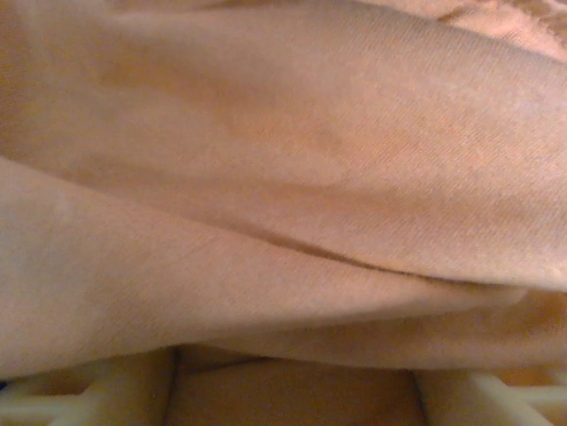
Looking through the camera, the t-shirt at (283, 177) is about 8 cm away.
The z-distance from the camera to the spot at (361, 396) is 8 cm.
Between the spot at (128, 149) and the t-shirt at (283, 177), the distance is 4 cm.
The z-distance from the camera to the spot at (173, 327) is 6 cm.
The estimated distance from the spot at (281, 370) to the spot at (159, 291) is 4 cm.
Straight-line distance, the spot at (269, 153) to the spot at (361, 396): 6 cm.
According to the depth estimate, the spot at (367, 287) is 7 cm from the camera.
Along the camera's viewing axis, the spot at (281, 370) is 8 cm out.
